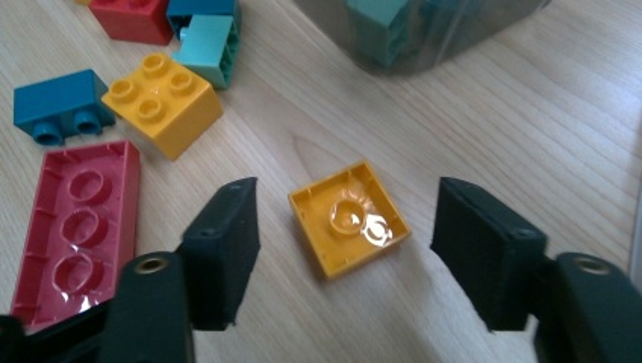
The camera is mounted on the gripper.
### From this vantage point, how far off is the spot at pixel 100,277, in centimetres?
11 centimetres

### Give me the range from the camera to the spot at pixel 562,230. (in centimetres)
12 centimetres

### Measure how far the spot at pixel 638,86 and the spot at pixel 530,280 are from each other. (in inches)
6 inches

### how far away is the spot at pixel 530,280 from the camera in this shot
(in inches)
3 inches

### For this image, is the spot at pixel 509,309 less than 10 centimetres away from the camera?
Yes

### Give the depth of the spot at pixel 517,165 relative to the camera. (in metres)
0.13 metres

